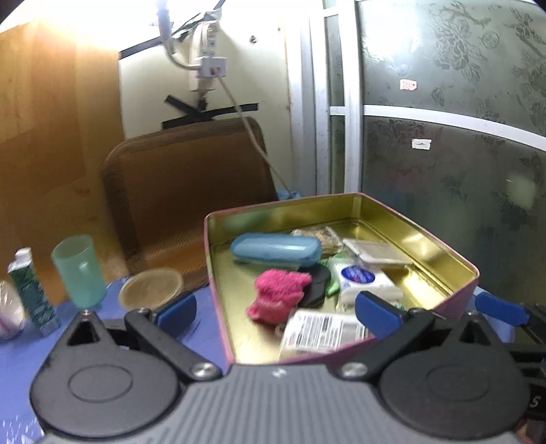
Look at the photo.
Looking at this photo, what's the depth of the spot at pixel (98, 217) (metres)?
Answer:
~0.389m
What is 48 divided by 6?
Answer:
48 divided by 6 is 8.
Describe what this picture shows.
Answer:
A dark gripper faces an open bin of assorted small items on a table, with a cup, other objects and a chair nearby.
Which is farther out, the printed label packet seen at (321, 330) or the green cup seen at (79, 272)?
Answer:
The green cup
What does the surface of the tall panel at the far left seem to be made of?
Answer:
Wood or wood veneer
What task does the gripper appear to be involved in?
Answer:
Picking items from a bin
